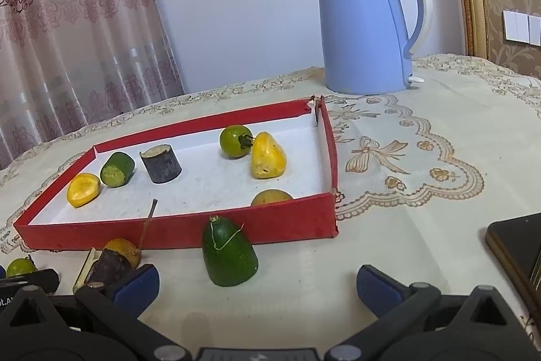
Q1. What's bigger in reality, the yellow fruit located at [267, 155] or the blue kettle?
A1. blue kettle

Q2. Which horizontal direction does the blue kettle take toward the yellow fruit located at [267, 155] in this image, right or left?
A2. left

Q3. The blue kettle doesn't move, so does the yellow fruit located at [267, 155] have to travel farther from the camera or closer to the camera to get to it?
A3. farther

Q4. To get the yellow fruit located at [267, 155] to the blue kettle, which way does it have to go in the frame: down or up?
A4. up

